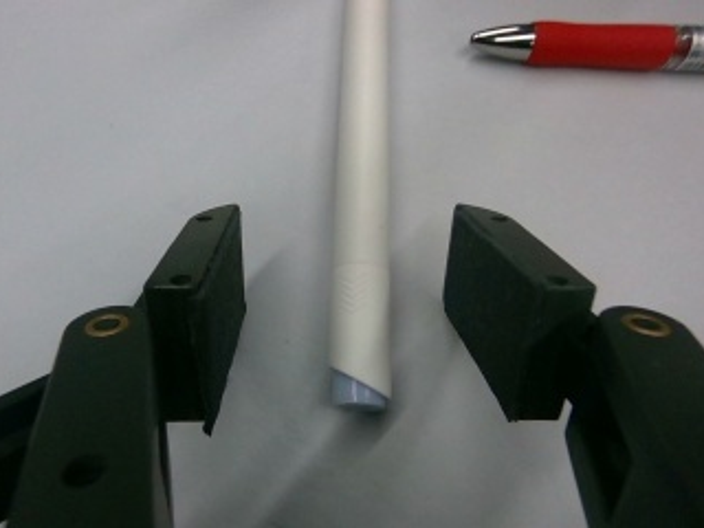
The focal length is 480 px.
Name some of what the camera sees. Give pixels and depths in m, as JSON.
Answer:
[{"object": "worktop", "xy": [12, 133], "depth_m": 0.121}]

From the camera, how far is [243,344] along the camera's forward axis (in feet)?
0.34

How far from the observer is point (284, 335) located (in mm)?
104

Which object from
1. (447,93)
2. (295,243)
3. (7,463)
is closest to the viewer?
(7,463)

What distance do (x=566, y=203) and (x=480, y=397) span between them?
0.06 m

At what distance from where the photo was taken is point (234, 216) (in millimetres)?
91

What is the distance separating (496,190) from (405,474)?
2.84 inches

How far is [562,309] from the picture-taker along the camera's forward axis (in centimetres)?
7.0

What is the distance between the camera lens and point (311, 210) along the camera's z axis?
4.66 inches

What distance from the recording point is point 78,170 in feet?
0.39

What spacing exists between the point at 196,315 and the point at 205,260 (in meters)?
0.01

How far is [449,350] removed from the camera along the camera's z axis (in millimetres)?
105

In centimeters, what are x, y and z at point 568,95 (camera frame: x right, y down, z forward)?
(6.1, -4.8, 14.1)

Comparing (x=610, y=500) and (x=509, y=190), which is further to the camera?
(x=509, y=190)

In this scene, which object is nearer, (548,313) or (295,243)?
(548,313)

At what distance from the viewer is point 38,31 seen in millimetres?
138

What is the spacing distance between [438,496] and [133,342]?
0.06 metres

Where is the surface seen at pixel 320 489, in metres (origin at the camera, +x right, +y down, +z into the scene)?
(-0.006, 0.043, 0.090)
